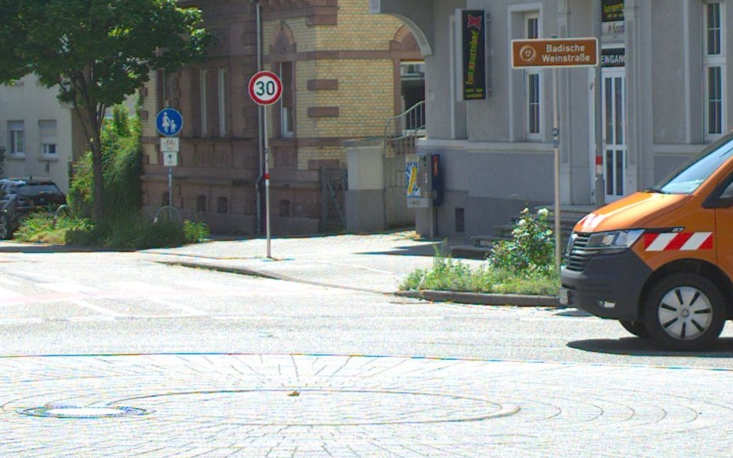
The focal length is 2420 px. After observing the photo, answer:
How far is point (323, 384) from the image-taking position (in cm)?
1616

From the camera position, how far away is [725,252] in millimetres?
19973

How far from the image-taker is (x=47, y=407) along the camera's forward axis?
14.1 metres

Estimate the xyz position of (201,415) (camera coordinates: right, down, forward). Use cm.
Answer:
(-94, 105, 1370)

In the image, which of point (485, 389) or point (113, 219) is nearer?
point (485, 389)

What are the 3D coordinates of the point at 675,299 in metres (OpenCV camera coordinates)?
(2.55, 0.58, 20.01)

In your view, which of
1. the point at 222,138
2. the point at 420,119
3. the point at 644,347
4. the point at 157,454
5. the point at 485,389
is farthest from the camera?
the point at 222,138

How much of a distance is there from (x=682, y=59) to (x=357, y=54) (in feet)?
54.4

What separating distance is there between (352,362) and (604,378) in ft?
7.10

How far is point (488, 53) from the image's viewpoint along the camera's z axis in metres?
41.9

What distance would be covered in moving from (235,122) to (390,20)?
6.17 m

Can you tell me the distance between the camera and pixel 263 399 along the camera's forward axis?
48.6 feet

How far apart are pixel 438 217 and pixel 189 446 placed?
3545cm

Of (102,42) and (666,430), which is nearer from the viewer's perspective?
(666,430)

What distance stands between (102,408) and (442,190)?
32326mm

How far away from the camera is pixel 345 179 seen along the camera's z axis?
52800mm

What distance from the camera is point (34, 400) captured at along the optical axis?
14.6 meters

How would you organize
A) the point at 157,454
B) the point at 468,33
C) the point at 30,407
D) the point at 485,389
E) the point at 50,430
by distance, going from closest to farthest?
the point at 157,454
the point at 50,430
the point at 30,407
the point at 485,389
the point at 468,33

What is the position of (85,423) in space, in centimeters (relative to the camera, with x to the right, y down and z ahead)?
(-154, 106, 1328)

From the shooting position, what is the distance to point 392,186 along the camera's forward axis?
50119mm

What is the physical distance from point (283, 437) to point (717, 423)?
2.64 meters

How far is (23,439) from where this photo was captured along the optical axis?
12276 millimetres

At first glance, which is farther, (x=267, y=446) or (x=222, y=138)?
(x=222, y=138)
